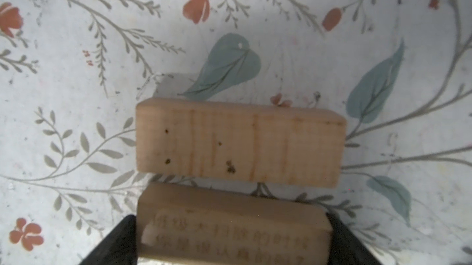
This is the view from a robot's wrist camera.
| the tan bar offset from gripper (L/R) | 1 millimetre right. |
